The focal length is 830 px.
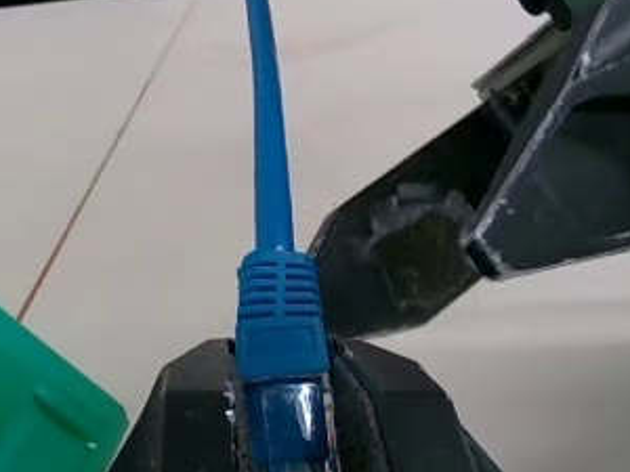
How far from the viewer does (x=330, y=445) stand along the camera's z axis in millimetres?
85

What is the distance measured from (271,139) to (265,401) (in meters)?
0.037

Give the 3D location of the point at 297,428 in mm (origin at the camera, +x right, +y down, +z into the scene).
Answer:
(-2, 20, 86)

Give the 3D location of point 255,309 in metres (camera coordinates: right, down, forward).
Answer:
(-0.007, 0.008, 0.095)

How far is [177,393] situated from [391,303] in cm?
5.5

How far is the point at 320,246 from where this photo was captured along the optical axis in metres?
0.132

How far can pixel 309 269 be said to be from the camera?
9.9 centimetres

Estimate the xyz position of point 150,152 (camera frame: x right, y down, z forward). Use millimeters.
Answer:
(-81, -41, 407)

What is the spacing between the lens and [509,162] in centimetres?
8.9

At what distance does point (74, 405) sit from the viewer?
7.50 inches

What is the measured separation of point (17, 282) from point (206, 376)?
261 mm

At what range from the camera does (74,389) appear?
191mm

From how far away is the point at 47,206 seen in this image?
1.212 ft

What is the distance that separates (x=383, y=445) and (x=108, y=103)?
415 mm

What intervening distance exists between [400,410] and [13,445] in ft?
0.445

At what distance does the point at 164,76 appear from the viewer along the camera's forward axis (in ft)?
1.597

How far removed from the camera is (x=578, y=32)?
9.1cm

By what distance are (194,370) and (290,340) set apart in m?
0.013
